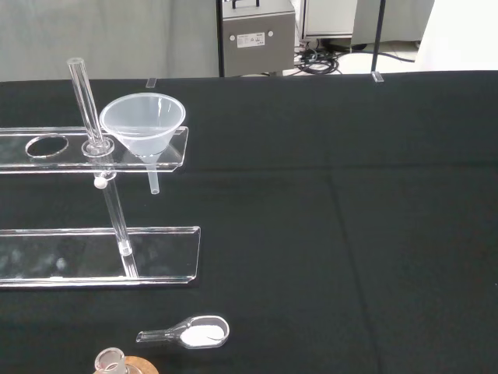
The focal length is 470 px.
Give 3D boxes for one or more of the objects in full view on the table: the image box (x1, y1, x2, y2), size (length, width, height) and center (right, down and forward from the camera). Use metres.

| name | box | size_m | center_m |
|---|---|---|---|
| clear plastic scoop | [136, 316, 230, 349] | [0.105, 0.032, 0.015] | [-0.076, 0.172, 0.550] |

